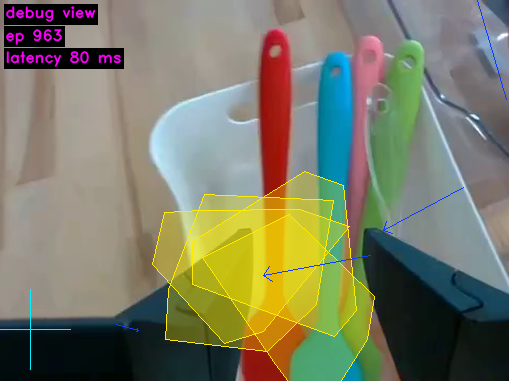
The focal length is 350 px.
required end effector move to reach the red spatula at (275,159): left: 1.5 cm / up: 0.8 cm / forward: 7.0 cm
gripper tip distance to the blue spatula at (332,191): 6.5 cm
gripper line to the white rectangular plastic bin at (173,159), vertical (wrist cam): up: 0.5 cm
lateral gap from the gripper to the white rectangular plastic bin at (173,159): left: 6.9 cm
